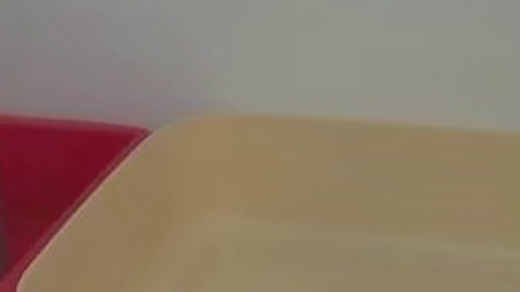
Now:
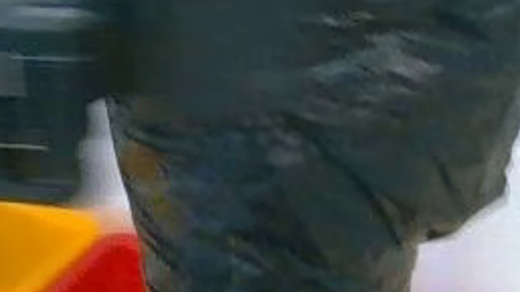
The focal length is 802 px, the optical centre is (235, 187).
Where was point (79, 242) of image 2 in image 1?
out of view
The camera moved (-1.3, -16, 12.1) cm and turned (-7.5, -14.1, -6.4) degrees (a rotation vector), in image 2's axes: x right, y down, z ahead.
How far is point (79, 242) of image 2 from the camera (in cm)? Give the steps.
In image 1: out of view, so can't triangulate
Estimated depth: about 41.5 cm
